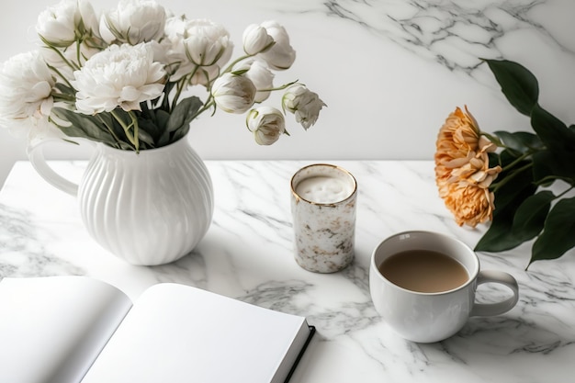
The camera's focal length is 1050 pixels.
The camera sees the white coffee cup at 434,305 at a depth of 91.3 cm.
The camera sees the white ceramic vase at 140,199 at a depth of 99.4 cm.
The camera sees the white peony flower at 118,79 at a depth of 87.8 cm.
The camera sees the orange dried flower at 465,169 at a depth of 106.2 cm.
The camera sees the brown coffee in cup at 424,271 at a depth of 96.2 cm.
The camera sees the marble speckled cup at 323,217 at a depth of 100.3 cm.
